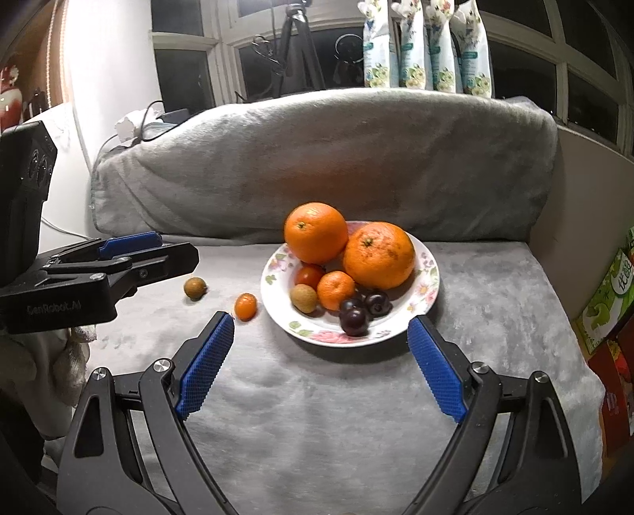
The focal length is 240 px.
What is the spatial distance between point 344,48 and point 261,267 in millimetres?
1058

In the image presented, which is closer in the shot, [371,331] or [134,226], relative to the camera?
[371,331]

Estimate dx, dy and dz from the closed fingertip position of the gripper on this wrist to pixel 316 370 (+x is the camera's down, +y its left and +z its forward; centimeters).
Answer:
(6.5, 0.3, 5.9)

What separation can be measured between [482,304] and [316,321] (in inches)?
6.78

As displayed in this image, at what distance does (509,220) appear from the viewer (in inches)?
9.98

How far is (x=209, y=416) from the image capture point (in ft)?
0.504

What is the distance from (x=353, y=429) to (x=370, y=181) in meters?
0.252

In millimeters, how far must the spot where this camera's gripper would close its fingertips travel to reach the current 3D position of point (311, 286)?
114

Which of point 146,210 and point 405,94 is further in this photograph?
point 146,210

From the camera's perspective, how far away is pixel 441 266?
0.264 meters

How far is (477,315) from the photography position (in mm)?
199

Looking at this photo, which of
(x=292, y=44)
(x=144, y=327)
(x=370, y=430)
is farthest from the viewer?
(x=292, y=44)

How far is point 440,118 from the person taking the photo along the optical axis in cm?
21.4

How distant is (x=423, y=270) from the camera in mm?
233

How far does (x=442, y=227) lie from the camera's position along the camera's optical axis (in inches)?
11.33

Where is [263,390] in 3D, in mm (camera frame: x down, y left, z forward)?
(118, 46, 176)

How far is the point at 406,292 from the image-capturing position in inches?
9.09

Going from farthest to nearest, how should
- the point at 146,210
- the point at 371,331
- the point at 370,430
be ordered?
1. the point at 146,210
2. the point at 371,331
3. the point at 370,430

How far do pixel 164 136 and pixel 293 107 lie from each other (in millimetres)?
211

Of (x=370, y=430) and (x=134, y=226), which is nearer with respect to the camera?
(x=370, y=430)

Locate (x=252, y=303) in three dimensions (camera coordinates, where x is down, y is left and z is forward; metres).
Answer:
(0.056, 0.069, 0.245)

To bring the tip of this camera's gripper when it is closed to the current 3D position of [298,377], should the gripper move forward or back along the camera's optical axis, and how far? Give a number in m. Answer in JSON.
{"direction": "forward", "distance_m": 0.056}

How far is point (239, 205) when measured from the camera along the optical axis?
0.314 m

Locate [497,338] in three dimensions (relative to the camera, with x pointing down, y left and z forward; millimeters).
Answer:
(83, -167, 172)

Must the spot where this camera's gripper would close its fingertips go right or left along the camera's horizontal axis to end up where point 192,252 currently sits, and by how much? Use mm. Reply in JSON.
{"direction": "left", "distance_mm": 76}

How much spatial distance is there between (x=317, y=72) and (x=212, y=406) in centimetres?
41.7

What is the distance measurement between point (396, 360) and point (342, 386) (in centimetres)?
5.1
